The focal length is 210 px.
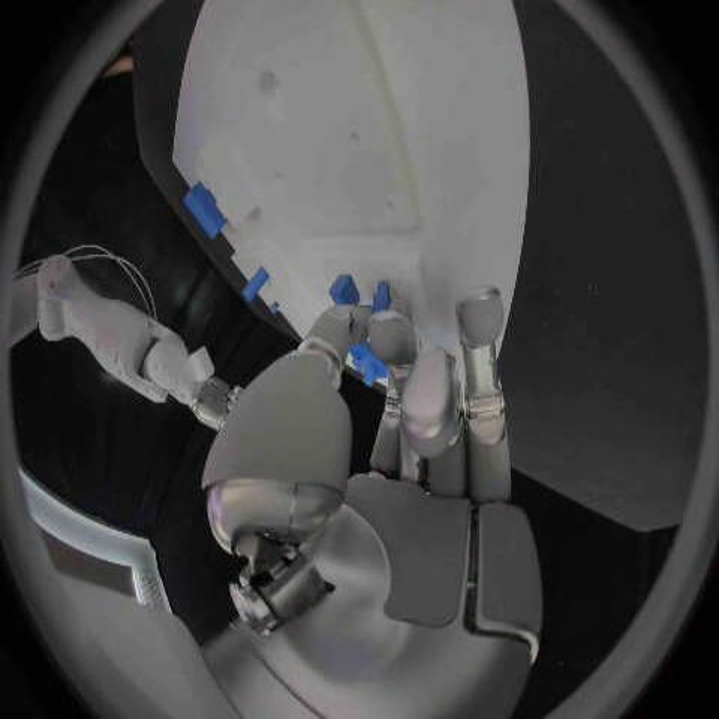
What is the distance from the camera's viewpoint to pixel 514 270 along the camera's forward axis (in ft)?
0.240

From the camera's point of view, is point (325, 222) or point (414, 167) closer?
point (414, 167)

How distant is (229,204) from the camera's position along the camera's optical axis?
0.505ft

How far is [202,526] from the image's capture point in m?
0.798

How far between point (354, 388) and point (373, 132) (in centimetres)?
84.9

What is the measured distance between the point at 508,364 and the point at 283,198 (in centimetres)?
19.1

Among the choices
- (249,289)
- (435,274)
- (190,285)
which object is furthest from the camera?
(190,285)

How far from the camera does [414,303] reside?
0.126 meters

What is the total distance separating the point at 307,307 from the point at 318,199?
0.531ft

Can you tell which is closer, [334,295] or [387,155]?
[387,155]

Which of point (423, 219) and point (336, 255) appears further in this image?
point (336, 255)

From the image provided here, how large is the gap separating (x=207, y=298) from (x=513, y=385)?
1456 mm

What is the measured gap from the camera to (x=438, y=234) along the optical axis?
8.6 cm

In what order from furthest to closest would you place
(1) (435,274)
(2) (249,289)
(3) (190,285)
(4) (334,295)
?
(3) (190,285), (2) (249,289), (4) (334,295), (1) (435,274)

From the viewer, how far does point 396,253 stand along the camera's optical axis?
0.106 m

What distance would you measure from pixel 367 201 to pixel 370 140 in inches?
1.02

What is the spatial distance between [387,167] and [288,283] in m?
0.194

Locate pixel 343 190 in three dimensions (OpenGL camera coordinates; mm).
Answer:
(-10, 70, -90)

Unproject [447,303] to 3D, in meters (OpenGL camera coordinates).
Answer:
(0.051, 0.028, -0.115)

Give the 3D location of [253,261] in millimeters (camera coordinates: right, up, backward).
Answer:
(-150, 109, -243)

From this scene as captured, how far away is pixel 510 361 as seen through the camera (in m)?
0.125

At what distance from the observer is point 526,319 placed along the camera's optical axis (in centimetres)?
9.3

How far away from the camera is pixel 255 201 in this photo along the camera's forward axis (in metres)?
0.142
